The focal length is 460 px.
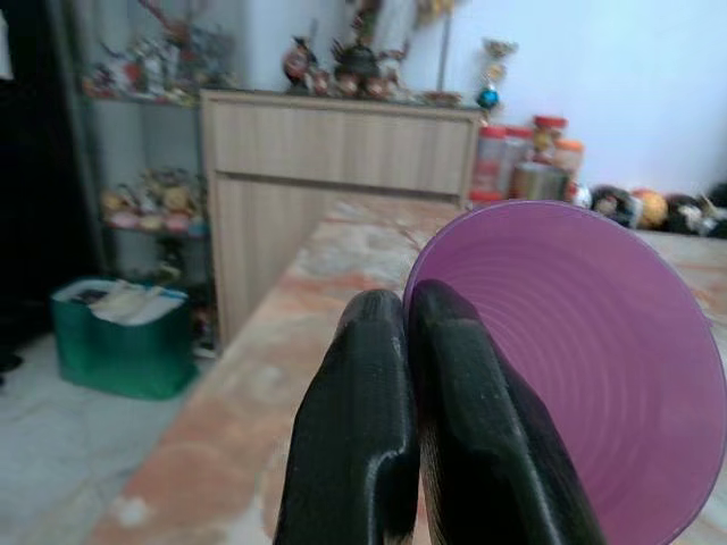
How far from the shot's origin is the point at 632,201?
1.242 metres

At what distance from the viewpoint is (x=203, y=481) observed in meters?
0.252

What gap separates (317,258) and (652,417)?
482 mm

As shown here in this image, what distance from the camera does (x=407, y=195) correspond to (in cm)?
92.0

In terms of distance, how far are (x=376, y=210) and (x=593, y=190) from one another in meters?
0.849

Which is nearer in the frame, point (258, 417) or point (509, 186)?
point (258, 417)

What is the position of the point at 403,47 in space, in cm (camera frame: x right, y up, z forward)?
(9.3, 54.3, 108.7)

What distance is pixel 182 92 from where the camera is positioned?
1.208 m

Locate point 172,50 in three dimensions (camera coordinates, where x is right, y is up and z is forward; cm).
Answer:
(-51.6, 59.9, 121.7)

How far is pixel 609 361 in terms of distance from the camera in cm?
11.8

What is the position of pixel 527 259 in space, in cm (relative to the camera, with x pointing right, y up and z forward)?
(4.4, 0.4, 12.3)

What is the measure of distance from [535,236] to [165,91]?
133.7cm

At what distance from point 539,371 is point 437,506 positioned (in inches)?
2.99

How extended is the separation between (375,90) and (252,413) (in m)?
0.771

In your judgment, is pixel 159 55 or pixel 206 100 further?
pixel 159 55

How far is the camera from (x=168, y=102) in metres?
1.198

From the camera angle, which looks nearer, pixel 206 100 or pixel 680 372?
pixel 680 372

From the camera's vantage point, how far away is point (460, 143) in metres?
0.873

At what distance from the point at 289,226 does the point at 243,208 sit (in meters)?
0.107

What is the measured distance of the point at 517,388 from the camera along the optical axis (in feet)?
0.210

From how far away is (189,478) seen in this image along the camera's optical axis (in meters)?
0.252

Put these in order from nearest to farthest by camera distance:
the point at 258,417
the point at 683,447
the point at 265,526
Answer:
the point at 683,447, the point at 265,526, the point at 258,417

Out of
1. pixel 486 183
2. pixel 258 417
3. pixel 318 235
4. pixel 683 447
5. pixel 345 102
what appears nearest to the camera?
pixel 683 447
